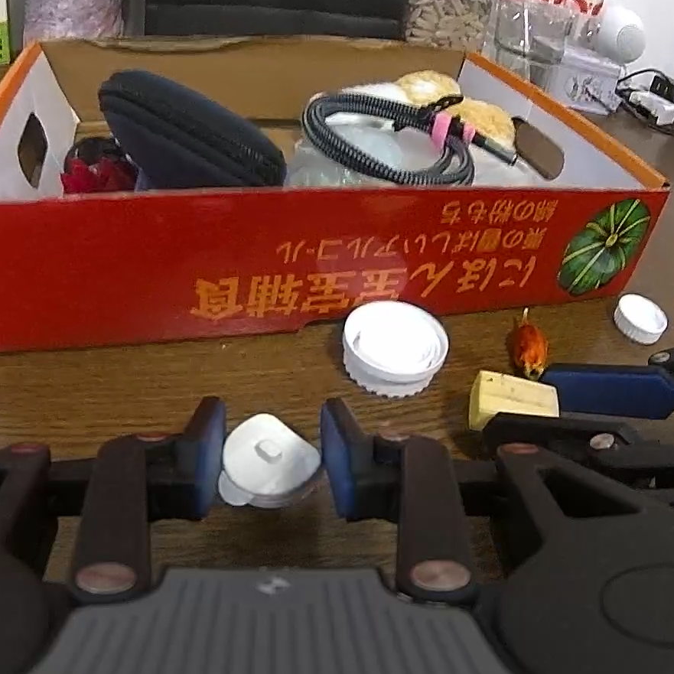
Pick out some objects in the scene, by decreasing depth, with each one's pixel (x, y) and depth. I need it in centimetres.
black coiled cable: [455, 166]; 27.1 cm
small orange pepper: [528, 346]; 22.6 cm

